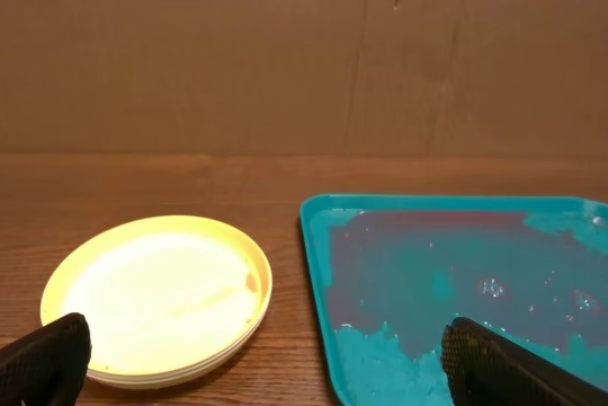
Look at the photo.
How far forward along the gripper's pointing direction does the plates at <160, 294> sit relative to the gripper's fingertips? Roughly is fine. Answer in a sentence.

Counting only the direction the gripper points, the plates at <160, 294> is ahead of the jaw tips by 18 cm.

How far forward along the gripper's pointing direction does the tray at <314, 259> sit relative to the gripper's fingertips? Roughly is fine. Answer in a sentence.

Counting only the direction the gripper points, the tray at <314, 259> is ahead of the jaw tips by 24 cm.

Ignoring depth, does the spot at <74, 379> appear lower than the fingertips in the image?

Yes.

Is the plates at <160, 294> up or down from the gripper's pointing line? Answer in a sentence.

For pointing at the plates at <160, 294>, the required vertical shift in the end effector's frame is down.

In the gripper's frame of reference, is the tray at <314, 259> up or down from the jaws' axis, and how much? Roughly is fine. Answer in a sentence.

In gripper coordinates, the vertical correction needed to align with the tray at <314, 259> is 14 cm down.

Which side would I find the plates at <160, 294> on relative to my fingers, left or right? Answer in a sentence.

To bring the tool in line with the plates at <160, 294>, nudge it left.

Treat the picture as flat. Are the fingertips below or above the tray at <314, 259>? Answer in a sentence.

In the picture, the fingertips are below the tray at <314, 259>.

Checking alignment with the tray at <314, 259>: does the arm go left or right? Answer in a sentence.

Horizontally, the tray at <314, 259> is offset from the gripper to the right.

